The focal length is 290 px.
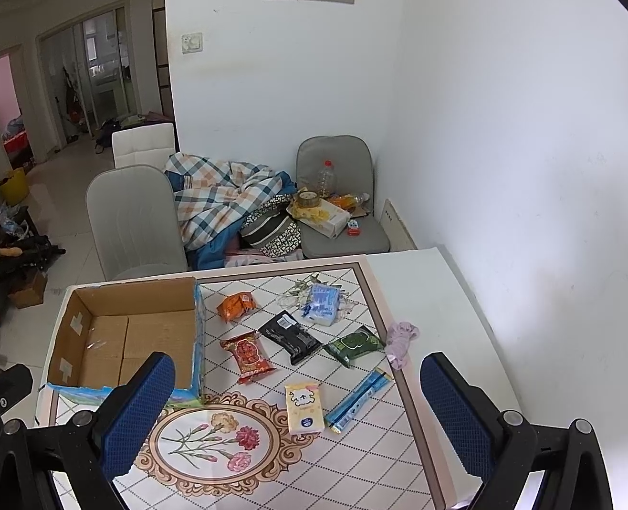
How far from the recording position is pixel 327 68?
3.694 feet

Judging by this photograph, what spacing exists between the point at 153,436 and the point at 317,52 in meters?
1.433

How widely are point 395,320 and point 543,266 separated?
1.286ft

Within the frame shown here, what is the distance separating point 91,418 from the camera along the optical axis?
2.25 inches

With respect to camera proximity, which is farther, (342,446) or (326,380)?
(326,380)

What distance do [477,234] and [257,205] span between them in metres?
0.872

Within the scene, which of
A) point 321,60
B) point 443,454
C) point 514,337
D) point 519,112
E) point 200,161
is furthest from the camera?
point 200,161

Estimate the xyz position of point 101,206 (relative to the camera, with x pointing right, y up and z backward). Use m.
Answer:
(-0.815, 0.201, -0.910)

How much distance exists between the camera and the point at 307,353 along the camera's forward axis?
604 mm

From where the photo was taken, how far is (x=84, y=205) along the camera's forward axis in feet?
7.061

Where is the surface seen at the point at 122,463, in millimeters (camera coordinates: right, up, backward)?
(-56, -61, -56)

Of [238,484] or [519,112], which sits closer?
[238,484]

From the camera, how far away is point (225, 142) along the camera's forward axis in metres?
1.294

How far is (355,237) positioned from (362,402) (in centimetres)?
90.6

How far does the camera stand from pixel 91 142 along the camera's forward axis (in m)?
3.328

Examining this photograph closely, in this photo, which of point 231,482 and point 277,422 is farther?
point 277,422

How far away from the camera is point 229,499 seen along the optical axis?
37.2 cm

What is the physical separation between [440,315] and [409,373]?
0.199 m

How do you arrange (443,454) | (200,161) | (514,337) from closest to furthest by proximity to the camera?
(443,454), (514,337), (200,161)

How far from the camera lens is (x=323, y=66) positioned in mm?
1116

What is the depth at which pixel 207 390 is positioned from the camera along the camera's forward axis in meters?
0.527

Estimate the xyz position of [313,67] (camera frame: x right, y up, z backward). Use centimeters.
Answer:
(1.0, 83.0, -111.5)

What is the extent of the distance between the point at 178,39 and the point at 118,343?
46.01 inches
